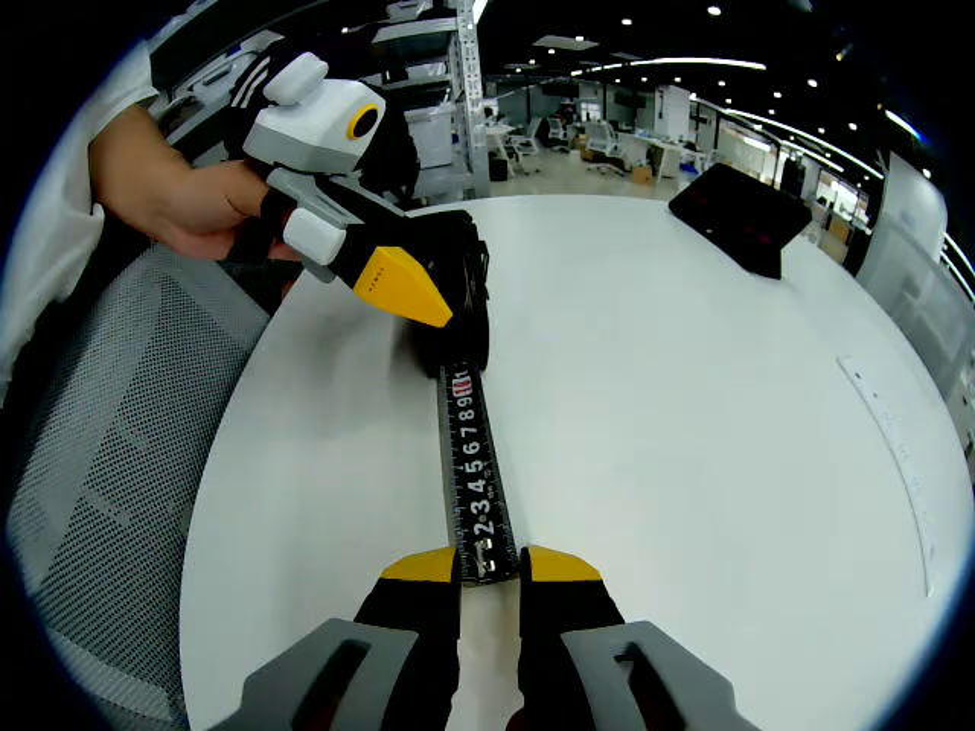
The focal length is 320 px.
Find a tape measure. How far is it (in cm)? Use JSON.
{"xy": [473, 475], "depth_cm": 13.1}
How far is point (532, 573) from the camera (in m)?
0.09
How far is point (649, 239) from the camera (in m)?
0.33
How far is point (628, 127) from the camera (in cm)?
357.0
